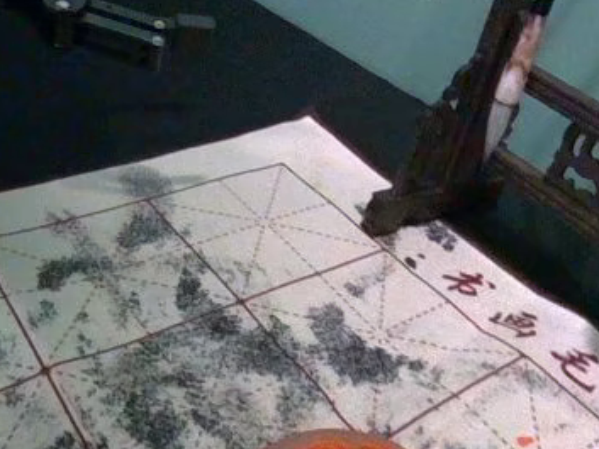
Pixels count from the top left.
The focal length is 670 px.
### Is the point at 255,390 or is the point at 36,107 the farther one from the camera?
the point at 36,107

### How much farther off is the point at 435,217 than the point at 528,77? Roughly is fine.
about 0.07 m

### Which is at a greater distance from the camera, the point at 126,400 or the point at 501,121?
the point at 501,121

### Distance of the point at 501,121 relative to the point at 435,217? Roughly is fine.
about 0.08 m

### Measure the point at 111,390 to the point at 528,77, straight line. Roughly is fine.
about 0.25 m

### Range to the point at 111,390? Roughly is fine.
about 0.27 m

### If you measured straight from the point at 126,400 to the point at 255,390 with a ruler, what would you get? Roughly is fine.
about 0.05 m

